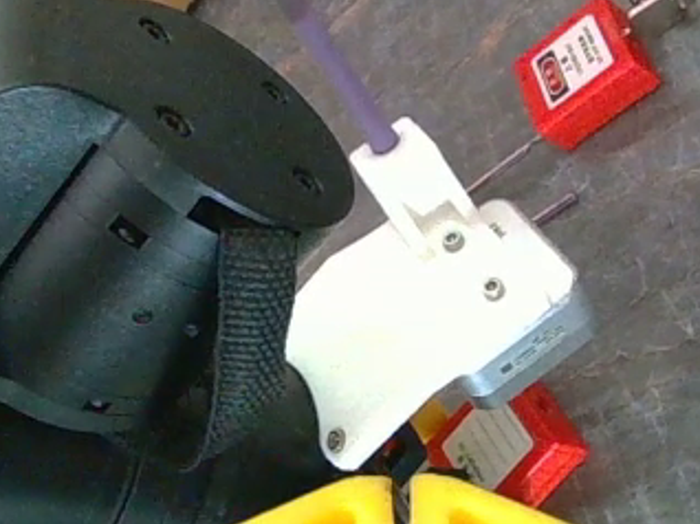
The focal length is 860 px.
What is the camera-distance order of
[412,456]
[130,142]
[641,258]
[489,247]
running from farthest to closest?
1. [641,258]
2. [412,456]
3. [489,247]
4. [130,142]

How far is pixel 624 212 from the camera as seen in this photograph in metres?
0.30

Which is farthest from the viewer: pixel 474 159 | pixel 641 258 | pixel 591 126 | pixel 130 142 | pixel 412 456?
pixel 474 159

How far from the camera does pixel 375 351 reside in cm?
22.4

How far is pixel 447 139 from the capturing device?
0.38 metres

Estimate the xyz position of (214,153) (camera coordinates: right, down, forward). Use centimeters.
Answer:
(-2.2, -1.8, 14.1)

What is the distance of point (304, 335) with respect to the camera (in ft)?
0.79

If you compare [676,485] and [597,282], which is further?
[597,282]

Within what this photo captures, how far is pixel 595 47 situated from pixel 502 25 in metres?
0.08

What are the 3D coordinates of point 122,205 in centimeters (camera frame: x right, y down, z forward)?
(-3.5, -0.9, 13.5)

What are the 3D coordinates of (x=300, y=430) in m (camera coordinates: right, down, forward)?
(-0.012, 0.042, 0.222)

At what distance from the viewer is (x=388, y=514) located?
0.08 meters

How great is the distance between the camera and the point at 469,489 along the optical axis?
0.287 feet

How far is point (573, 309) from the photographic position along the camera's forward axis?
21.4cm

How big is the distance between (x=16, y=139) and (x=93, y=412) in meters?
0.06

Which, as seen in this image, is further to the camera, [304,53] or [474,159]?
[304,53]

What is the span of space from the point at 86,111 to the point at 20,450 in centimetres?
8.0

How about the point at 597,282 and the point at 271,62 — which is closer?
the point at 597,282

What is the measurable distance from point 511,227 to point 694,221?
0.287 feet

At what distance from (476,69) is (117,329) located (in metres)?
0.27

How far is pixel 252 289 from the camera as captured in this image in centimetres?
14.5

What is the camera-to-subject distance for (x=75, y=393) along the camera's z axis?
15.5cm
